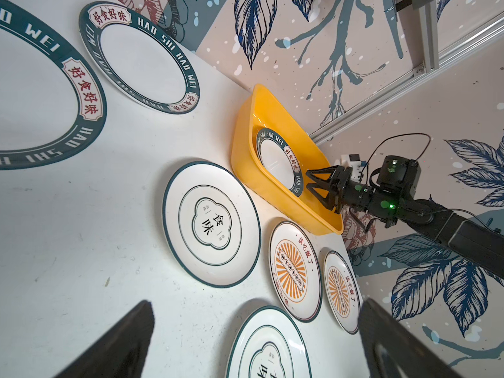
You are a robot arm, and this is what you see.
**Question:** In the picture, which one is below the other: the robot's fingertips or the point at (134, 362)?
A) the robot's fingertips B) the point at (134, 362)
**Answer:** B) the point at (134, 362)

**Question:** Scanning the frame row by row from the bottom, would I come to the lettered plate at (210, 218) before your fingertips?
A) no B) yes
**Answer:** A) no

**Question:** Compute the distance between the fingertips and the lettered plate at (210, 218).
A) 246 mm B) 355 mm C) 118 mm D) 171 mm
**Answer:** A) 246 mm

